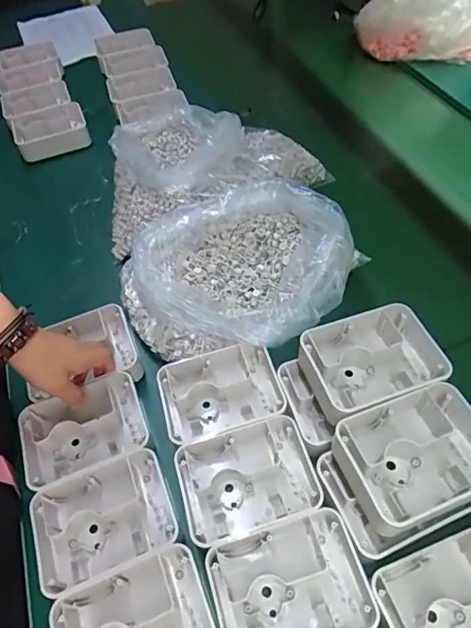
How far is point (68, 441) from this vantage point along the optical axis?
0.516 m

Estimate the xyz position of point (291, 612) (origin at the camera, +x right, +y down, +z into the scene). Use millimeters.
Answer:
(49, 262, 408)

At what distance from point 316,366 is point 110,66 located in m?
0.825

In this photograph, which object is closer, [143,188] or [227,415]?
[227,415]

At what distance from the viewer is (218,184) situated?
657 millimetres

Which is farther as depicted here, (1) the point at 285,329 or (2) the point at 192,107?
(2) the point at 192,107

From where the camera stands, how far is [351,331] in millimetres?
511

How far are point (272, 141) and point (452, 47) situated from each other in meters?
0.431

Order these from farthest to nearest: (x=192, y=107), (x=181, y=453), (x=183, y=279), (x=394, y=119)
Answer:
(x=394, y=119)
(x=192, y=107)
(x=183, y=279)
(x=181, y=453)

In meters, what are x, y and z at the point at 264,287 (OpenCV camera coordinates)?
(0.038, -0.034, 0.615)

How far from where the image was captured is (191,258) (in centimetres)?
62.0

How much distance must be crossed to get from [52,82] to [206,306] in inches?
27.85

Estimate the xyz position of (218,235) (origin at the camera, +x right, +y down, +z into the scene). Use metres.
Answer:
(-0.024, -0.108, 0.646)

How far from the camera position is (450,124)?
34.36 inches

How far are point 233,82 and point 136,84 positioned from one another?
16.15 inches

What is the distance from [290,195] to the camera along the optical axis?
612 mm

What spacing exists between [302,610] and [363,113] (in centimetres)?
98.2

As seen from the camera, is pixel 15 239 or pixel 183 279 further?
pixel 15 239

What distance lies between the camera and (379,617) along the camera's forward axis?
0.373m

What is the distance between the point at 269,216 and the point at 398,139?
573 millimetres

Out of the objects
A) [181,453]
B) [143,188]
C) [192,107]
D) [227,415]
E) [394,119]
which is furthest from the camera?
[394,119]

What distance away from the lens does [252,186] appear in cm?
62.5

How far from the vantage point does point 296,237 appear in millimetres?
633
